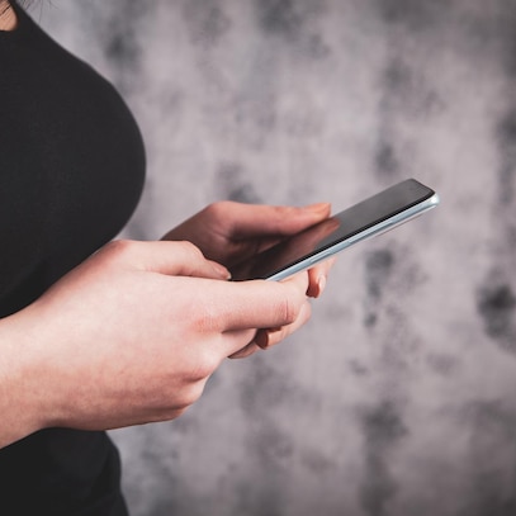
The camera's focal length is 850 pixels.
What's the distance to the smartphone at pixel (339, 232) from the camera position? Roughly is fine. 48 centimetres
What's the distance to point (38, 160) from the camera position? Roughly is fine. 43 centimetres
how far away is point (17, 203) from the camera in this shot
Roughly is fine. 42 centimetres
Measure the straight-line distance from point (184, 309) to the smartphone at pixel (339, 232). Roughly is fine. 11 centimetres
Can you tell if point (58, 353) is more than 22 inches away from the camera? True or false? false
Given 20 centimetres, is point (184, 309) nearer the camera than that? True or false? false
